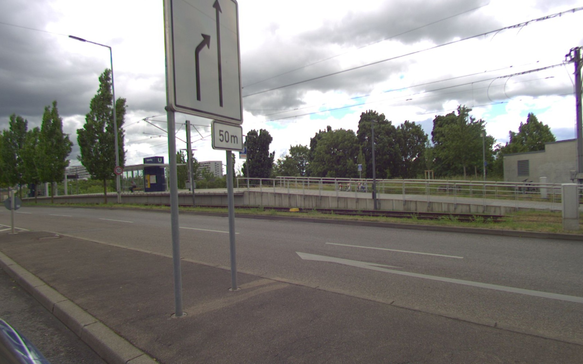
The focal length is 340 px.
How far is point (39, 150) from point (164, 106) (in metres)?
36.8

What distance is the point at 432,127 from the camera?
146 feet

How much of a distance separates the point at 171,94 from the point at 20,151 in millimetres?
47089

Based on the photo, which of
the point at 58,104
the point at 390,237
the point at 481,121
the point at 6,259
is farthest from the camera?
the point at 58,104

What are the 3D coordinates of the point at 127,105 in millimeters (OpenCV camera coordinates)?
(-13381, -6064, 27290)

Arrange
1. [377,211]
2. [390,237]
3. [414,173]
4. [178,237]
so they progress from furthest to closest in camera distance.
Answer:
[414,173]
[377,211]
[178,237]
[390,237]

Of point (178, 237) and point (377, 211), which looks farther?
point (377, 211)

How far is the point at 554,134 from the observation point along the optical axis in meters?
40.6

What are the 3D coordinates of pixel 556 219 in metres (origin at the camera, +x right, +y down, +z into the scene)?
(9.22, 1.26, 11.70)

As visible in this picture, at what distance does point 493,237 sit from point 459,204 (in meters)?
7.69

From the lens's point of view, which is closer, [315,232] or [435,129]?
[315,232]

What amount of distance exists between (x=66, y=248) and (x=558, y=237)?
11378 millimetres

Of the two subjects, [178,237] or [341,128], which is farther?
[341,128]

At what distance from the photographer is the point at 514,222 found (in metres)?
10.9

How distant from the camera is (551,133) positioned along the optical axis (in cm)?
4057

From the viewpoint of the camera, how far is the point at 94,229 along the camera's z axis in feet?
38.5

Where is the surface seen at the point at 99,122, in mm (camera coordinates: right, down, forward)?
(-14978, -4528, 25994)

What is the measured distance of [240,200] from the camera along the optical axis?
24.4 metres

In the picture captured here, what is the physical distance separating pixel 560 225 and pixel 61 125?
128ft

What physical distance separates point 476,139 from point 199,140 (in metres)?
25.8

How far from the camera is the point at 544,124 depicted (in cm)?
4061

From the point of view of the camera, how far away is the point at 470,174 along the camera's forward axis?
37.9 metres

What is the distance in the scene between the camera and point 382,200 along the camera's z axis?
17840 mm
